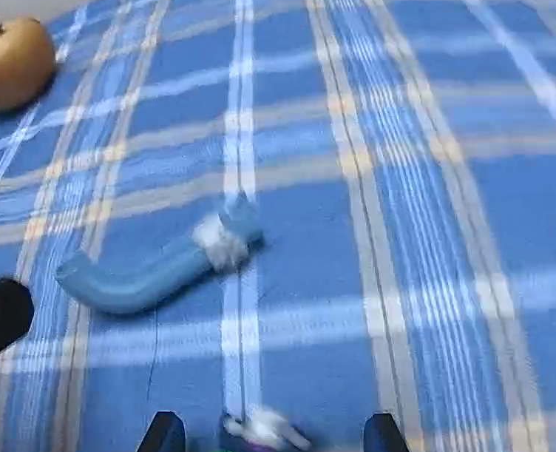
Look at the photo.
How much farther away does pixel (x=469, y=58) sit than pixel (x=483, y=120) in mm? 29 millimeters.
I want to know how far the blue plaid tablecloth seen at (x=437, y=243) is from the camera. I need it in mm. 149 millimeters.
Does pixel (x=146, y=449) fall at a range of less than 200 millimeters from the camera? Yes.
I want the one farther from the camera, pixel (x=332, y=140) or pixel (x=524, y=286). Pixel (x=332, y=140).
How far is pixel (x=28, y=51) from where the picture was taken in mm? 251 millimeters.
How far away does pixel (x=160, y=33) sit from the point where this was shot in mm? 286 millimeters.
